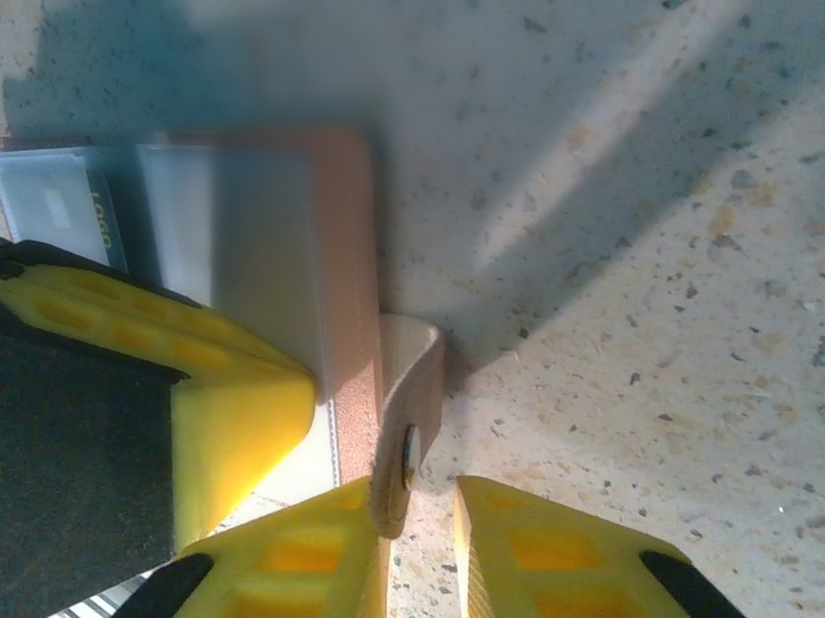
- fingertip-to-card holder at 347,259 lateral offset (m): 0.016 left
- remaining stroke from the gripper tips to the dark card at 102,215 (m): 0.064
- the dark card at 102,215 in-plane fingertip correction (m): 0.086 left, 0.036 up
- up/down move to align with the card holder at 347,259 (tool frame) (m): 0.035 up
